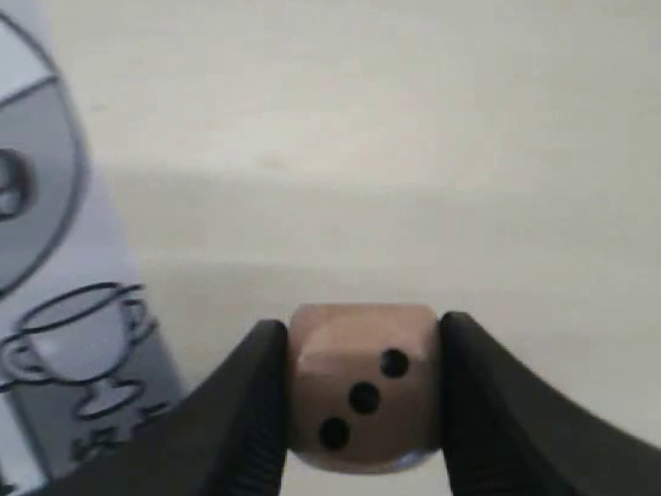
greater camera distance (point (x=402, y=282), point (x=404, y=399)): point (x=402, y=282)
